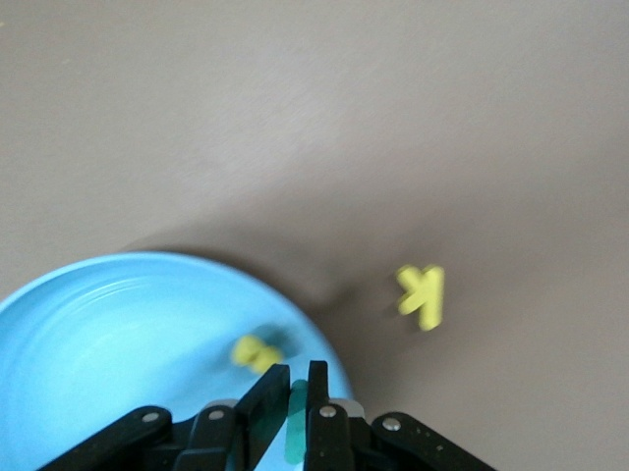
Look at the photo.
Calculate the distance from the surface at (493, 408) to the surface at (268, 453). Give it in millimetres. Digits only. 134
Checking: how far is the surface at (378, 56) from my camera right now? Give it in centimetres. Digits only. 19.3
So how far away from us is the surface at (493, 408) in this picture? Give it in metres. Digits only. 0.225
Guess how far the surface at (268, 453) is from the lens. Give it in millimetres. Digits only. 212
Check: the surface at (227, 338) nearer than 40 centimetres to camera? Yes
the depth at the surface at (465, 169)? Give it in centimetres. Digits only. 20.3
